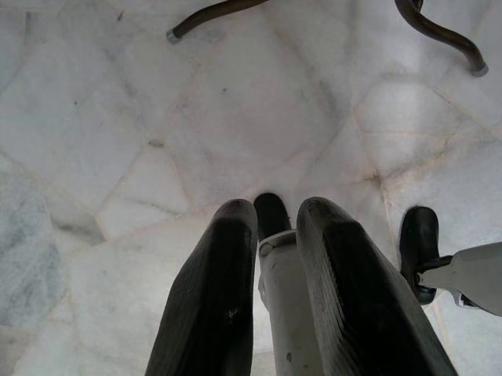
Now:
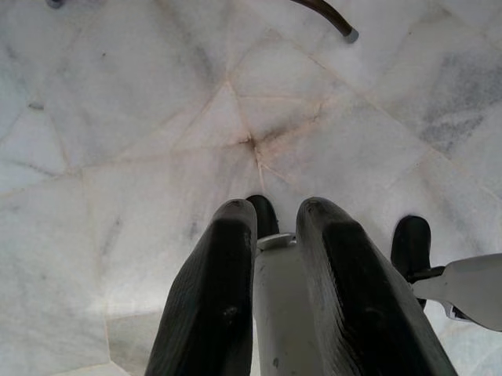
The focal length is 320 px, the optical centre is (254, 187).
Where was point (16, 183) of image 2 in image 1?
[138, 222]
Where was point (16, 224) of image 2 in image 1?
[140, 263]
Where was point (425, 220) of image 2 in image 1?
out of view
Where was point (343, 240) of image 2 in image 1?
on the gripper
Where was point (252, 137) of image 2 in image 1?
[377, 173]
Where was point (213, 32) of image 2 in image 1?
[336, 66]
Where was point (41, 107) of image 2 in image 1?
[162, 144]
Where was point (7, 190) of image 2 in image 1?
[129, 229]
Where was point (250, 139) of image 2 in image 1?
[376, 176]
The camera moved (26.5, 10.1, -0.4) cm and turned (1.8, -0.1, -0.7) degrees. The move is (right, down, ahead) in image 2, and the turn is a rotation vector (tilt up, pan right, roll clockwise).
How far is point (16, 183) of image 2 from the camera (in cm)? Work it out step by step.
In image 1: (138, 222)
Lens distortion: small
Without the rotation = (138, 222) rotated by (-1.8, 0.1, 0.7) degrees = (138, 231)
Shift in x = 138 − 16 = 122 px
Pixels from centre = 138 − 254 = -116 px
Depth = (focal length × move right − pixels from centre × move ahead) / shift = (320 × 26.5 − (-116) × (-0.4)) / 122 = (8480 − 46.4) / 122 = 8433.6 / 122 = 69.1 cm
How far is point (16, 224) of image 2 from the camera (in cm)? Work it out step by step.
In image 1: (140, 263)
Lens distortion: small
Without the rotation = (140, 263) rotated by (-1.8, 0.1, 0.7) degrees = (139, 272)
Shift in x = 139 − 16 = 123 px
Pixels from centre = 139 − 254 = -115 px
Depth = (focal length × move right − pixels from centre × move ahead) / shift = (320 × 26.5 − (-115) × (-0.4)) / 123 = (8480 − 46) / 123 = 8434 / 123 = 68.6 cm
